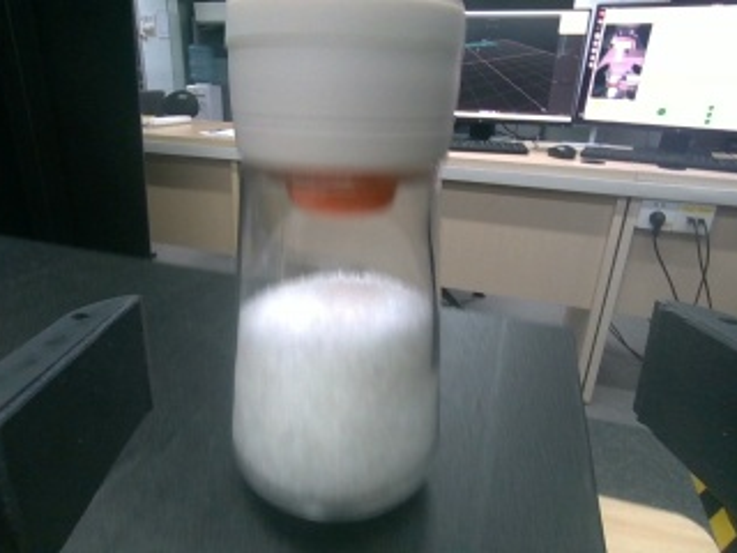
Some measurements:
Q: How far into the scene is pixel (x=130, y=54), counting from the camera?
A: 107.5 centimeters
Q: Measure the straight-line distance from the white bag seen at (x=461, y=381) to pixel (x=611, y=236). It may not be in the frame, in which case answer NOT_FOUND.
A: NOT_FOUND
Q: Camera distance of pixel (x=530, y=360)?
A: 23.7 centimeters
